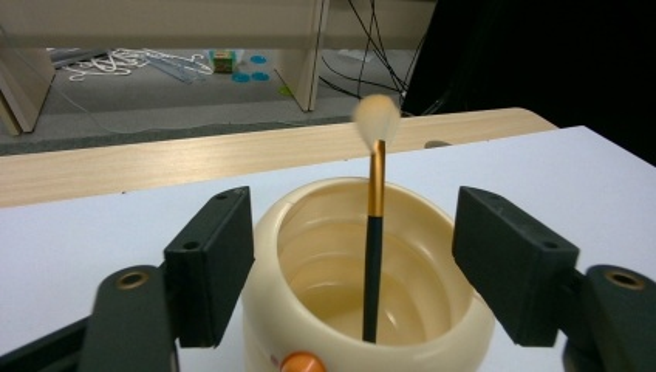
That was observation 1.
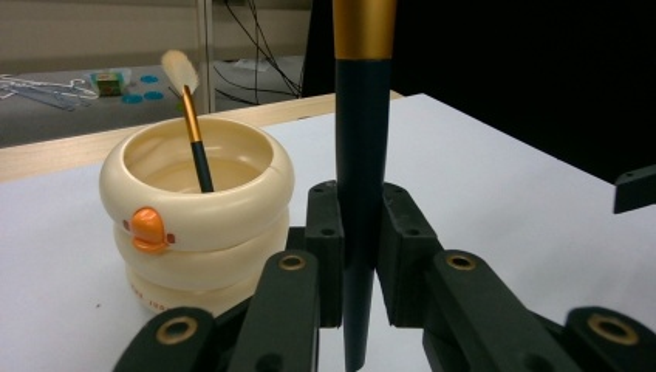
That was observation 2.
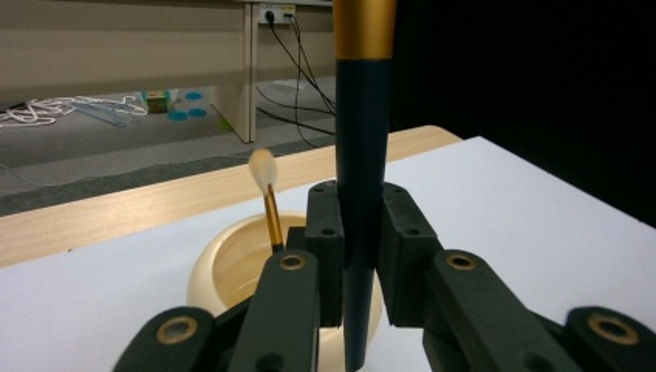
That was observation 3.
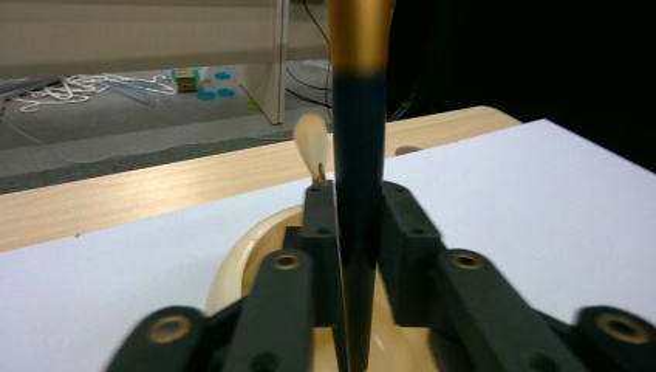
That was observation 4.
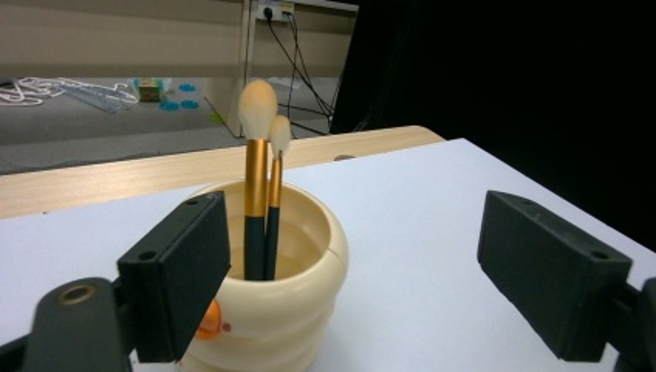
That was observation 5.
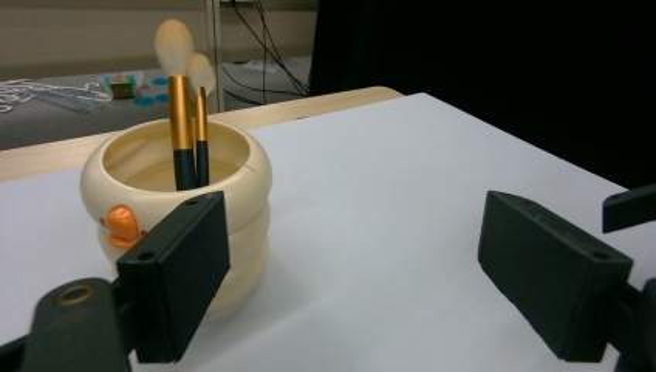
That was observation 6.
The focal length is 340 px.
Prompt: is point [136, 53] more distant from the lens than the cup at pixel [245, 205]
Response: Yes

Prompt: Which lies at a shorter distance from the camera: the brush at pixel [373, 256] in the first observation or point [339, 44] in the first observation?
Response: The brush at pixel [373, 256] in the first observation

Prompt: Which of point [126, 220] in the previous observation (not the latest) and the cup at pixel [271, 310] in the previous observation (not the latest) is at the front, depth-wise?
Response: The cup at pixel [271, 310] in the previous observation (not the latest)

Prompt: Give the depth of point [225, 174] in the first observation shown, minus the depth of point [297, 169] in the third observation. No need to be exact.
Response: -13 cm

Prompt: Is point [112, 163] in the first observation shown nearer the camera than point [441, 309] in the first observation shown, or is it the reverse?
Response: Point [441, 309] in the first observation shown

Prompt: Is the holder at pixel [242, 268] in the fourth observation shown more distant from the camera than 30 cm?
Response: No

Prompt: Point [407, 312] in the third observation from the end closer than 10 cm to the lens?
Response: Yes

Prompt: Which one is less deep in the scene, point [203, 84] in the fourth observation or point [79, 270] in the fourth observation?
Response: Point [79, 270] in the fourth observation

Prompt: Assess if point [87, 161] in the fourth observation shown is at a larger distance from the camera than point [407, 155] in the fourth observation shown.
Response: Yes

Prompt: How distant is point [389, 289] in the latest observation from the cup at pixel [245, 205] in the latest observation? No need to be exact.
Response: 14 cm

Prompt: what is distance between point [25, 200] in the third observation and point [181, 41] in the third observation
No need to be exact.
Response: 83 cm

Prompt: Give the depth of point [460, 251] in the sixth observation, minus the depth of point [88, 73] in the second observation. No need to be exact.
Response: -164 cm

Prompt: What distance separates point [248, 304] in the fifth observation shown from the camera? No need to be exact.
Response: 15 cm

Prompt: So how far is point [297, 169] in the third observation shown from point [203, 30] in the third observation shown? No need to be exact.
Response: 119 cm

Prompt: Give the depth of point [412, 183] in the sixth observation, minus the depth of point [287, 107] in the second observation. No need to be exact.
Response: -15 cm

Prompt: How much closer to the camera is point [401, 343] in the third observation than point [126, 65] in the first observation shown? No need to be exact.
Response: 158 cm

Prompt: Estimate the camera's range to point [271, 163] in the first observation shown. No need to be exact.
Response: 36 cm

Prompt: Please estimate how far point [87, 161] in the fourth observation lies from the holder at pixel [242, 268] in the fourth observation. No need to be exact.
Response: 153 cm

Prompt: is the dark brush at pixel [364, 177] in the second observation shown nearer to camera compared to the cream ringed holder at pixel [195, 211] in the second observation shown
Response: Yes

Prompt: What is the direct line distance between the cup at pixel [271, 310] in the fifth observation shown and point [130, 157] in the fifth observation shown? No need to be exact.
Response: 156 cm

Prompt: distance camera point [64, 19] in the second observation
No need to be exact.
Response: 119 cm

